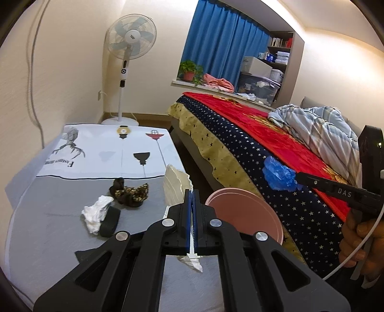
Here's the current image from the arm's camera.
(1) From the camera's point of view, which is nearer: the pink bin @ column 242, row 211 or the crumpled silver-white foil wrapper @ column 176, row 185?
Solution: The crumpled silver-white foil wrapper
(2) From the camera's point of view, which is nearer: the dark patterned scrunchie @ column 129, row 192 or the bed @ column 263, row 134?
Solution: The dark patterned scrunchie
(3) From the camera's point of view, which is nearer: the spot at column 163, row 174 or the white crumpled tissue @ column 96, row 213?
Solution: The white crumpled tissue @ column 96, row 213
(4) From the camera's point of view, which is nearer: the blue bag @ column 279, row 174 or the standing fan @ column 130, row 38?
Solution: The blue bag
